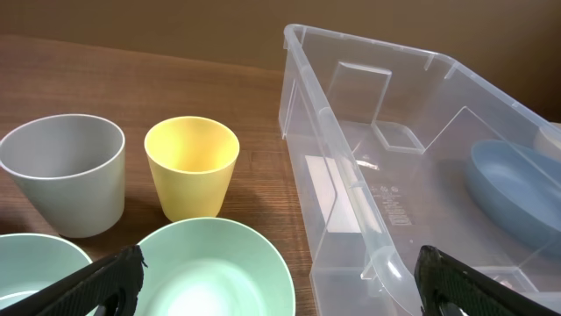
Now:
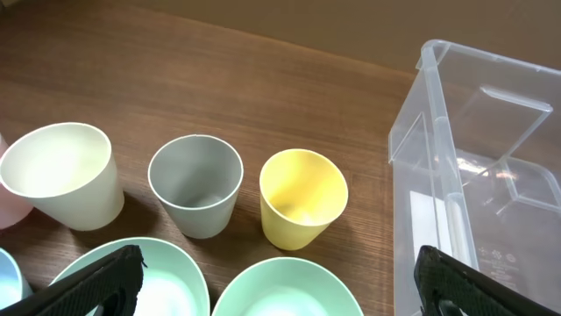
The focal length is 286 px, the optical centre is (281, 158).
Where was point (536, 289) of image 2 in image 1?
[417, 208]
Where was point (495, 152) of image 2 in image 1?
[366, 119]
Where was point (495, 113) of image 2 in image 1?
[356, 83]
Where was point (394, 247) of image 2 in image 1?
[300, 202]
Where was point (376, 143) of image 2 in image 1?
[268, 126]
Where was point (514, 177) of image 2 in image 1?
[384, 135]
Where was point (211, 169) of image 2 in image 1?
[91, 157]
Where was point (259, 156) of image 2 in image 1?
hidden
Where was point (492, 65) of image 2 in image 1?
[341, 41]
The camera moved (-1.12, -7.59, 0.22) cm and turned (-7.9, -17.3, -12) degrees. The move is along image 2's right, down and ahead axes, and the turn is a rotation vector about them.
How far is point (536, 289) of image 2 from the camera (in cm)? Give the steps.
Same point in image 1: (417, 208)
Lens distortion: small
With the camera's turn undone = (417, 208) rotated by (7.9, 17.3, 12) degrees = (526, 217)
Disparity in y = 217 − 289 = -72 px
Pixels from centre = 217 − 158 = 59 px
Depth = (focal length × move down − pixels from centre × move ahead) ÷ disparity = (286 × (-7.59) − 59 × 0.22) ÷ (-72) = (-2170.74 − 12.98) ÷ (-72) = -2183.72 ÷ (-72) = 30.3 cm
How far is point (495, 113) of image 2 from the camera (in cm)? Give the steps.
Same point in image 1: (356, 83)
Lens distortion: small
With the camera's turn undone = (356, 83) rotated by (7.9, 17.3, 12) degrees = (489, 55)
Disparity in y = 55 − 113 = -58 px
Pixels from centre = 55 − 158 = -103 px
Depth = (focal length × move down − pixels from centre × move ahead) ÷ disparity = (286 × (-7.59) − (-103) × 0.22) ÷ (-58) = (-2170.74 − (-22.66)) ÷ (-58) = -2148.08 ÷ (-58) = 37.0 cm
